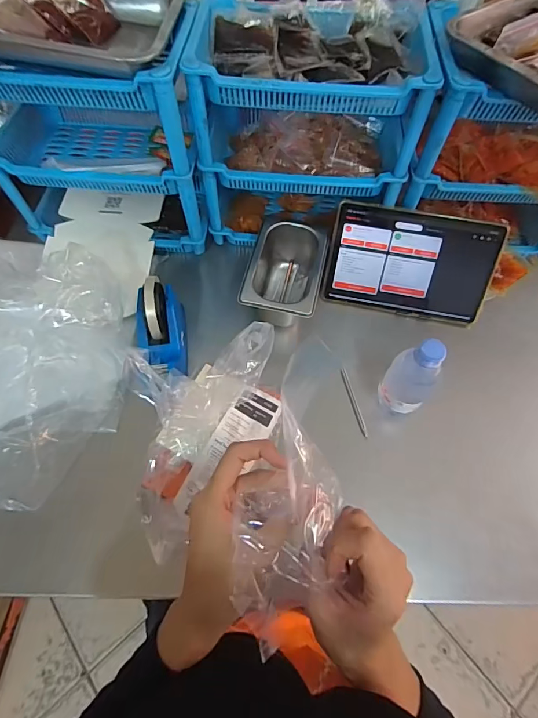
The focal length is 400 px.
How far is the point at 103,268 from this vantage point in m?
0.576

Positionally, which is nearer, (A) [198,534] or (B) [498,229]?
(A) [198,534]

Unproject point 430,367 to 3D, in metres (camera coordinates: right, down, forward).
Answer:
(0.194, 0.005, 0.478)

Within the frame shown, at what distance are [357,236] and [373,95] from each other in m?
0.205

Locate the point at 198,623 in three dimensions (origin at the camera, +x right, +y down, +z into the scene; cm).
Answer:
(-5.0, 18.6, 31.3)

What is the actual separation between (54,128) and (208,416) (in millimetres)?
593

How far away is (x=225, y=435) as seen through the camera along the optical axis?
17.93 inches

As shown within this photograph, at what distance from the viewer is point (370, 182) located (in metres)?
0.553

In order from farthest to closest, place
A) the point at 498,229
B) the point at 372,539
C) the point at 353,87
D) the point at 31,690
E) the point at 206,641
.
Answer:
the point at 31,690 > the point at 498,229 > the point at 353,87 > the point at 206,641 > the point at 372,539

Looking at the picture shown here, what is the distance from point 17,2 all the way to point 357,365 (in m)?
0.664

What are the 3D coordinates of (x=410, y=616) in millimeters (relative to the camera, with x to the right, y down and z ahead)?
(402, 707, 1199)

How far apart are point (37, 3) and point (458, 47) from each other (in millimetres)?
522

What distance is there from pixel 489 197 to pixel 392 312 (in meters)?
0.223

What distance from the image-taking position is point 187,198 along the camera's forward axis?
58.1 centimetres

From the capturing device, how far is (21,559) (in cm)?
72.2

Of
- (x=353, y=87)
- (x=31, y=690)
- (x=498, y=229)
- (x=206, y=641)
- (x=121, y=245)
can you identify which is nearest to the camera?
(x=206, y=641)

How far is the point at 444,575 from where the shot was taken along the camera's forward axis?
568mm

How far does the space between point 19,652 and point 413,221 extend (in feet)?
4.757

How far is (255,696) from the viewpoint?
1.234 feet

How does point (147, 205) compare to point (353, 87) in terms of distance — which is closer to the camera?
point (353, 87)

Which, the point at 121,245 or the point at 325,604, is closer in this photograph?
the point at 325,604

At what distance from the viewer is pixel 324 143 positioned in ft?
1.957

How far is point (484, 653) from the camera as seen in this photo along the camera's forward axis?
1161mm
